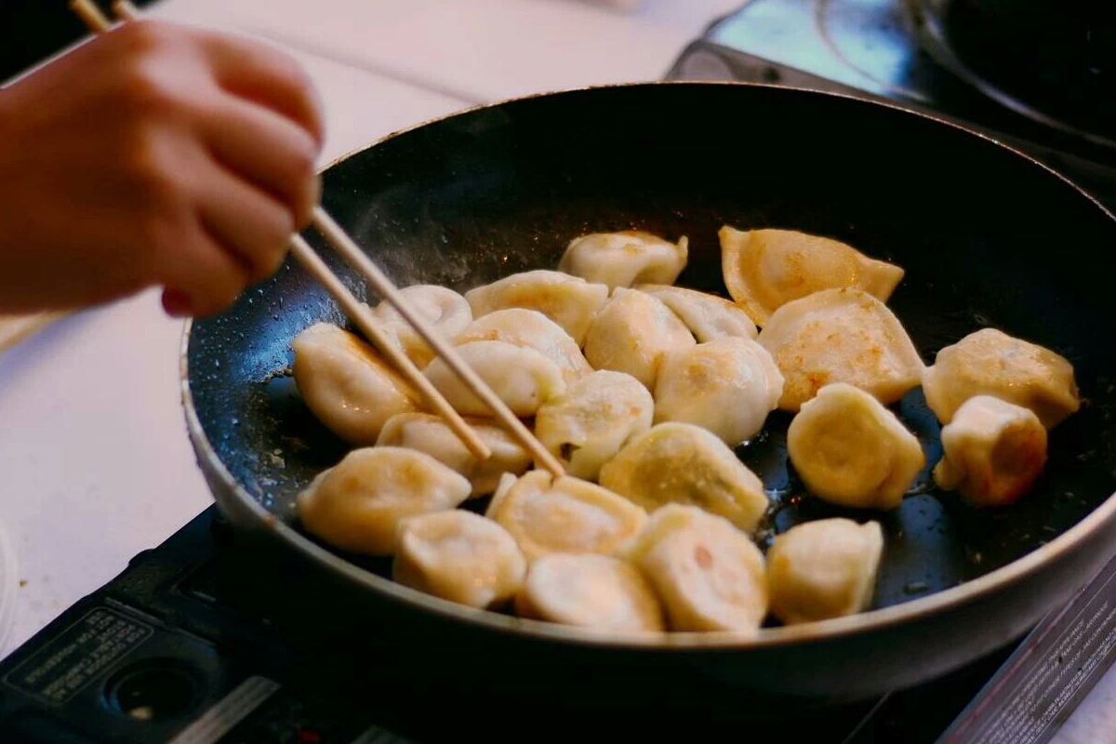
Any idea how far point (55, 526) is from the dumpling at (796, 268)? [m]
~0.270 metres
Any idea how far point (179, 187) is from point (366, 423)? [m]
~0.166 metres
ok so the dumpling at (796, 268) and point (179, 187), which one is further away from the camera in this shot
the dumpling at (796, 268)
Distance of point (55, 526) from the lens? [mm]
~589 millimetres
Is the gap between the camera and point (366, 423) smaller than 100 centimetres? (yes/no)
yes
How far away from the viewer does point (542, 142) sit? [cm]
~64.5 centimetres
